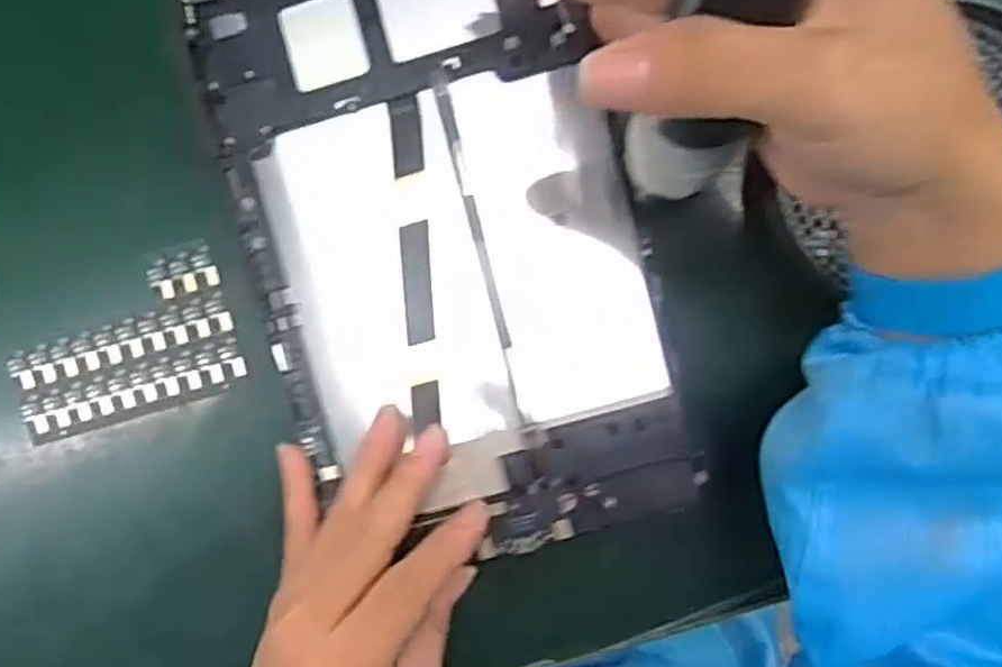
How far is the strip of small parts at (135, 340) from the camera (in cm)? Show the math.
Opposite edges: (11, 375), (228, 311)
Real size ≈ 9.7 cm
Size in the image = √((228 - 11)² + (375 - 311)²) = 226 px
Focal length ≈ 780 px
Depth = focal length × real size / size in the image = 780 × 9.7 / 226 = 33.5 cm
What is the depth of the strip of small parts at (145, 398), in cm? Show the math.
Opposite edges: (22, 422), (243, 360)
Real size ≈ 9.8 cm
Size in the image = √((243 - 22)² + (422 - 360)²) = 230 px
Depth = focal length × real size / size in the image = 780 × 9.8 / 230 = 33.2 cm
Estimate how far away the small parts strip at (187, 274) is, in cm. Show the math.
Opposite edges: (146, 279), (215, 263)
Real size ≈ 3.0 cm
Size in the image = √((215 - 146)² + (279 - 263)²) = 71 px
Depth = focal length × real size / size in the image = 780 × 3.0 / 71 = 33.0 cm
